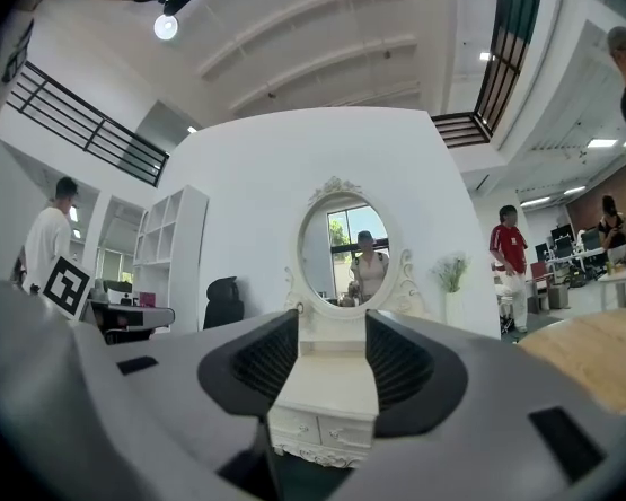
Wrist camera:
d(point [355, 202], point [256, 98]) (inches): 222.0
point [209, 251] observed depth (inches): 50.2
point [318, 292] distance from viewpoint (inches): 34.2
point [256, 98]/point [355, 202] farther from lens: point [256, 98]
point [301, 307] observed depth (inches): 30.6
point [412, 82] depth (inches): 119.1
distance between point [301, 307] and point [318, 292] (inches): 5.1
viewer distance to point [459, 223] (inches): 24.8
